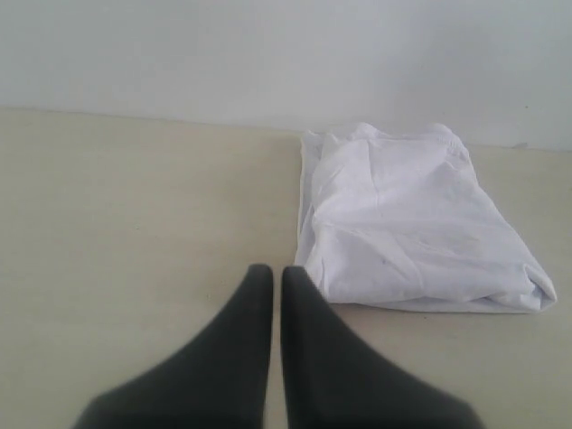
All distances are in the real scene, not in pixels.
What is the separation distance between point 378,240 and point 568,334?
0.550 ft

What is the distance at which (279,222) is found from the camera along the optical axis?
18.59 inches

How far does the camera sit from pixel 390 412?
5.1 centimetres

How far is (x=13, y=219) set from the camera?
0.447m

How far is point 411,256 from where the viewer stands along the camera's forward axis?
1.274 feet

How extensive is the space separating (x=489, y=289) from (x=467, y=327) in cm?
3.6

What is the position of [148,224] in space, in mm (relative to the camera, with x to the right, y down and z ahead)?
(-140, 10, 455)

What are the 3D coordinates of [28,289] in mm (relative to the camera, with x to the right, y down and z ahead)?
(-211, 61, 370)

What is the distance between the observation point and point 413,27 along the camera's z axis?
0.575 m

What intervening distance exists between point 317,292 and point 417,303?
301 millimetres

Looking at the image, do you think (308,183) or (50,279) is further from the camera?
(308,183)

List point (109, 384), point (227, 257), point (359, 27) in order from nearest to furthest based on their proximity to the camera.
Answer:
point (109, 384), point (227, 257), point (359, 27)

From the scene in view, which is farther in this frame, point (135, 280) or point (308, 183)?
point (308, 183)

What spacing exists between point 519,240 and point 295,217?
22.3cm

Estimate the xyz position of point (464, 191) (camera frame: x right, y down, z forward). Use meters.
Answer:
(0.202, -0.027, 0.506)

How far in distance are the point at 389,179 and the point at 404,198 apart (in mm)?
30

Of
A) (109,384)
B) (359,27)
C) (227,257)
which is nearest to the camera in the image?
(109,384)

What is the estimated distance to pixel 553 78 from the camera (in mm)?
613

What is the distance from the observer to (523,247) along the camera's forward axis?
42.9 centimetres

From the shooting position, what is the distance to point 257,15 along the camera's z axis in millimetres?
571

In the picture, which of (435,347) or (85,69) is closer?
(435,347)

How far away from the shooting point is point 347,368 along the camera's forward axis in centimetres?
6.5

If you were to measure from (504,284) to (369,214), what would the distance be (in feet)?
0.464
